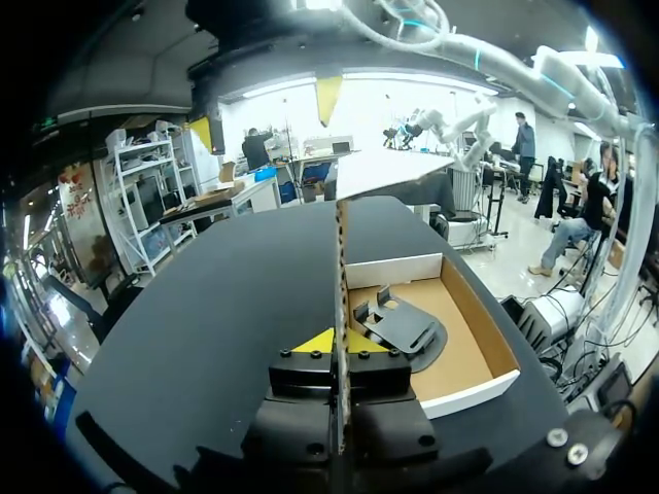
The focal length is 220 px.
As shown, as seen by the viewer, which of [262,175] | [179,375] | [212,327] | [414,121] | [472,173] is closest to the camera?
[179,375]

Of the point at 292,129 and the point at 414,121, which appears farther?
the point at 292,129

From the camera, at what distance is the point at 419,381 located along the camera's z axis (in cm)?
17.1

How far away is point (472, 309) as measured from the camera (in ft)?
0.682

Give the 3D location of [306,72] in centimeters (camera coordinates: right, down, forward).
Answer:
(-63.0, -351.8, 305.3)

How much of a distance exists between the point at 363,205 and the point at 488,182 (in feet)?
12.202

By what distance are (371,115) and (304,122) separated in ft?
4.476

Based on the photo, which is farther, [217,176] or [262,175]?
[217,176]

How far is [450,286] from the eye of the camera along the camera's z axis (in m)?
0.262

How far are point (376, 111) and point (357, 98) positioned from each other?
0.471 m

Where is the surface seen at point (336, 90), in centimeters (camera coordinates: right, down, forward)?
(-0.2, -12.8, 13.3)

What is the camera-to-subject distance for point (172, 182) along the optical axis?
2519mm

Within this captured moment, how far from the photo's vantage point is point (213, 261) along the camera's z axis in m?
0.451

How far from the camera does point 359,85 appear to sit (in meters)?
3.382

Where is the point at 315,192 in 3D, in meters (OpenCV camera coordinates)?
(-0.429, -1.135, 3.866)

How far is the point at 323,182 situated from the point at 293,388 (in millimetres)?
4066

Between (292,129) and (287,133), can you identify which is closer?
(287,133)

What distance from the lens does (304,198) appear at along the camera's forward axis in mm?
3851

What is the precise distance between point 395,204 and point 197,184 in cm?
358.1

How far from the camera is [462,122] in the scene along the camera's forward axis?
3.373 ft

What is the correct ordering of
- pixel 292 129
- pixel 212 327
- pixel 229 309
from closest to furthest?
1. pixel 212 327
2. pixel 229 309
3. pixel 292 129

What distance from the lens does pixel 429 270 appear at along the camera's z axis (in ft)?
0.978

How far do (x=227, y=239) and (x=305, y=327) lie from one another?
1.436 feet
